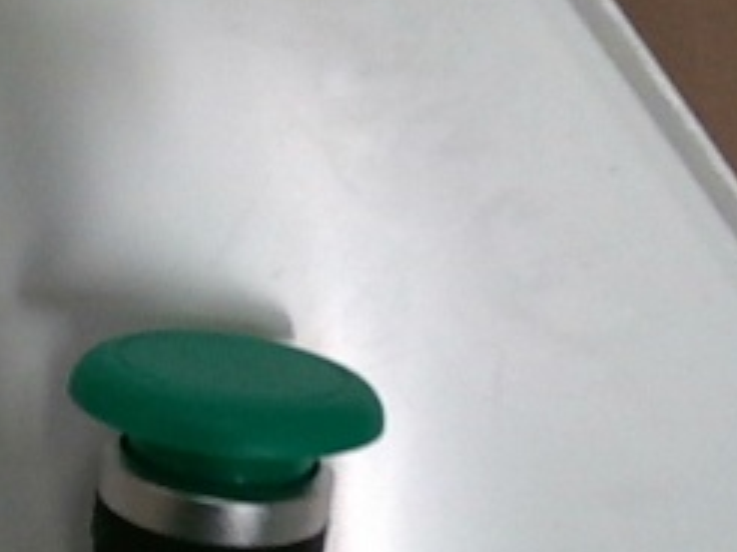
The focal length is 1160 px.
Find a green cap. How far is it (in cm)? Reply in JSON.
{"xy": [229, 415], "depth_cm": 13.7}
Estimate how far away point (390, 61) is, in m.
0.169
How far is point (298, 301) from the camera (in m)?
0.172
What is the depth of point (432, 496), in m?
0.181
